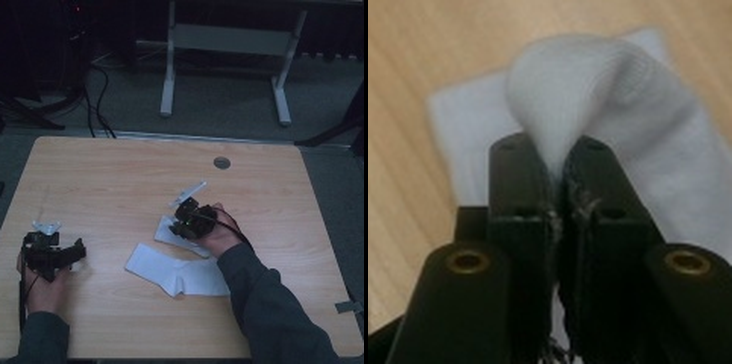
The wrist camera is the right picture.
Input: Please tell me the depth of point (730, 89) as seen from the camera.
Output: Approximately 6.5 inches.
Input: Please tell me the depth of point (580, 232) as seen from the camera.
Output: Approximately 3.2 inches.
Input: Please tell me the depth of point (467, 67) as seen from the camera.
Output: Approximately 6.3 inches.
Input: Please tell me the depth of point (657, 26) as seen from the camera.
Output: Approximately 6.6 inches.
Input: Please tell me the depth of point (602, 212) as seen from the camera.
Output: Approximately 3.1 inches.
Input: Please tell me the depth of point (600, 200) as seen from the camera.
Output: Approximately 3.3 inches.
